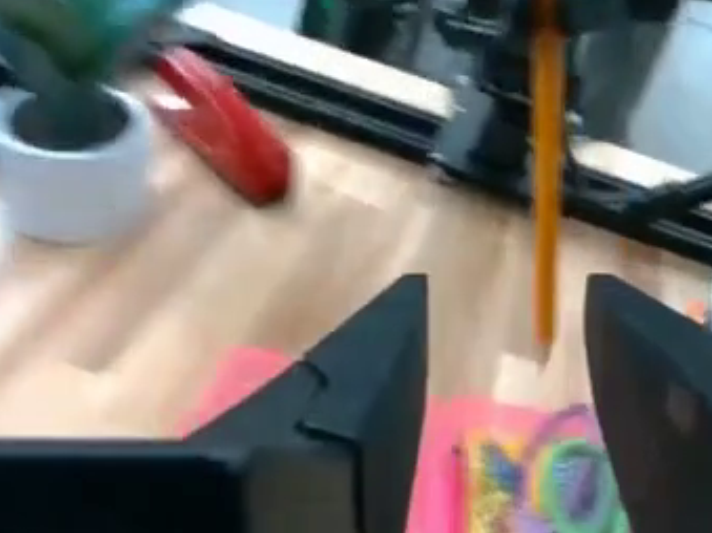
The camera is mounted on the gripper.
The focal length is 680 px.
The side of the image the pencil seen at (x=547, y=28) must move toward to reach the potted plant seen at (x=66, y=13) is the left.
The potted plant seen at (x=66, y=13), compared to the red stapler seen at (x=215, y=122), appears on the left side in the image.
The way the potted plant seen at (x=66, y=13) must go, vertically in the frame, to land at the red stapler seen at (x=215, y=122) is down.
